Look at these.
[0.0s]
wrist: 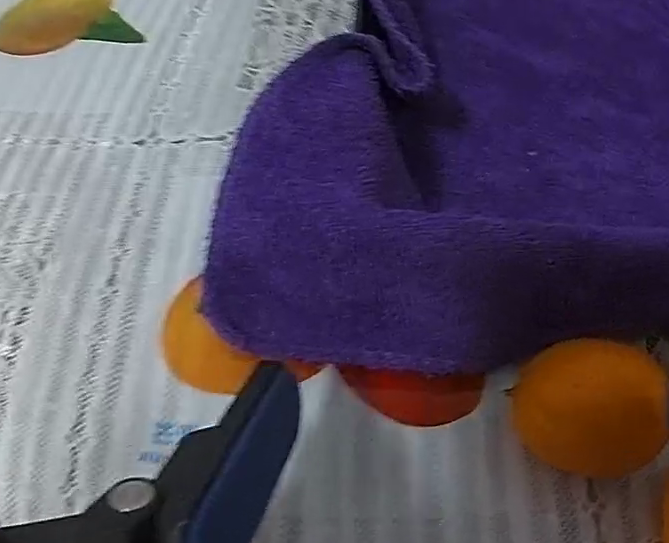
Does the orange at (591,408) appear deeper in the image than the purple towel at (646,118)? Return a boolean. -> false
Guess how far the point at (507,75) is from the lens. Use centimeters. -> The camera is 20.0 centimetres from the point at (507,75).
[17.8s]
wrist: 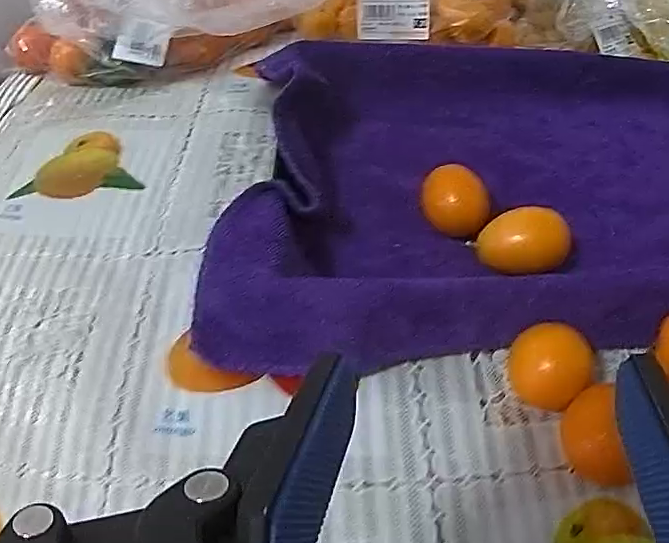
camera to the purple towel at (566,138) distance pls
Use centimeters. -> Maybe 35.6 centimetres.
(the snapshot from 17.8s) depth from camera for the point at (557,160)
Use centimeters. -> Maybe 33.8 centimetres.
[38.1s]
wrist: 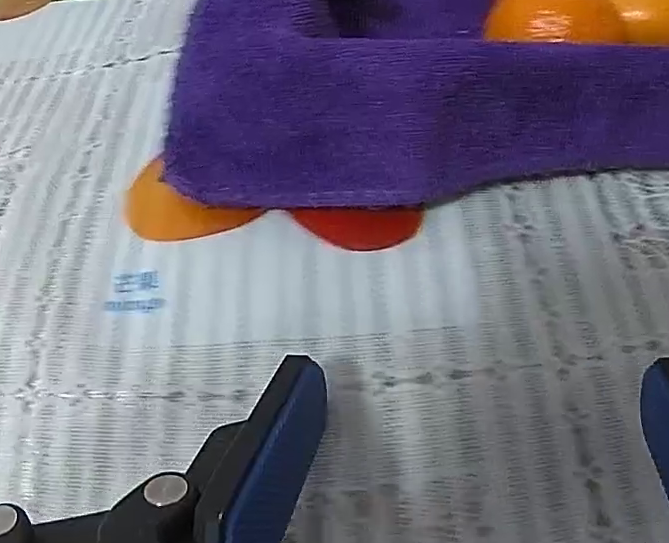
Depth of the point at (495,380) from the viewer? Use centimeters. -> Approximately 12.7 centimetres.
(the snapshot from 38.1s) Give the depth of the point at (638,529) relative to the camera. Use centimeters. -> 10.4 centimetres from the camera.
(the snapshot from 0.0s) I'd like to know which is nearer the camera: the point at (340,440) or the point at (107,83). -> The point at (340,440), by the look of it.
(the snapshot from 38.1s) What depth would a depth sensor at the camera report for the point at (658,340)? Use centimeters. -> The point at (658,340) sits about 12.8 centimetres away.
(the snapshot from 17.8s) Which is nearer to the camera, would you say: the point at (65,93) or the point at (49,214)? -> The point at (49,214) is nearer the lens.
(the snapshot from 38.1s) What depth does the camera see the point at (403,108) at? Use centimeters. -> I'd say 13.7 centimetres.
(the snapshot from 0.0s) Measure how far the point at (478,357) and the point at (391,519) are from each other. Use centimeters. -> About 4.3 centimetres.
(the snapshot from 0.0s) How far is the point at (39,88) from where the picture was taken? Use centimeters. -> Roughly 19.9 centimetres from the viewpoint.
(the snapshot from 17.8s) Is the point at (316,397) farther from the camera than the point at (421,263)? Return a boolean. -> false
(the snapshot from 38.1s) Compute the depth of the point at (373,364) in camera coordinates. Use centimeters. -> It's about 13.2 centimetres away.
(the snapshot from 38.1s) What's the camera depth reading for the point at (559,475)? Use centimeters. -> It's 11.4 centimetres away.
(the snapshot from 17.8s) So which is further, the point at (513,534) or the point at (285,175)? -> The point at (285,175) is farther.
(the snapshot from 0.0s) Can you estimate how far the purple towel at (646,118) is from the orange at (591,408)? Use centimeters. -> It comes to 12.3 centimetres.
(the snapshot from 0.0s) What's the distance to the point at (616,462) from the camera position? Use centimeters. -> 11.9 centimetres from the camera.
